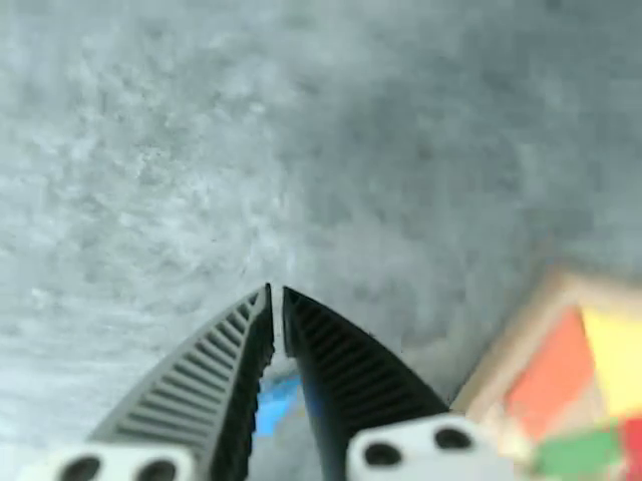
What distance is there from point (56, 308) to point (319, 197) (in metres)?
0.100

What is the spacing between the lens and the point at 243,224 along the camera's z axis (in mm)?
136

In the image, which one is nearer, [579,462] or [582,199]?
[582,199]

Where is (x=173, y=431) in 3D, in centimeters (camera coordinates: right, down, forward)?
(-2.5, 3.3, 7.9)

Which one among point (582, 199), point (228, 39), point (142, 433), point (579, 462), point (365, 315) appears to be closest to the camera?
point (142, 433)

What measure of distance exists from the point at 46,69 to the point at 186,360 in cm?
7.7

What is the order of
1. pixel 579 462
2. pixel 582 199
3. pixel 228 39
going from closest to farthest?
pixel 228 39 < pixel 582 199 < pixel 579 462

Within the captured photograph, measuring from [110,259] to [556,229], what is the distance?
140 mm

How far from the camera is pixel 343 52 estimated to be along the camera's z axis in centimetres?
11.0

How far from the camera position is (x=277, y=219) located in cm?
13.5

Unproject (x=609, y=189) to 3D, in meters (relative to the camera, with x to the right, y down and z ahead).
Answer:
(0.084, -0.015, 0.133)

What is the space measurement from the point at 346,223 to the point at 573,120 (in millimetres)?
67

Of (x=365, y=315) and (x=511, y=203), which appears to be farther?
(x=365, y=315)

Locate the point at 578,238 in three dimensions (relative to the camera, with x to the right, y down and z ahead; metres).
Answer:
(0.081, -0.001, 0.142)

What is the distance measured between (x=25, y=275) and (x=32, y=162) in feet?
0.146

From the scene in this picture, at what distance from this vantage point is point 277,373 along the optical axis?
0.175 metres

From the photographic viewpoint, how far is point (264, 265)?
14.6cm

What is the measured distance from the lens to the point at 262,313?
0.378 ft

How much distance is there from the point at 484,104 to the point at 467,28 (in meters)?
0.020

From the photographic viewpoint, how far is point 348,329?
0.110 metres

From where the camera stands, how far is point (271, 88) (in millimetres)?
114

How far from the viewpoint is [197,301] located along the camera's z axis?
15.5cm
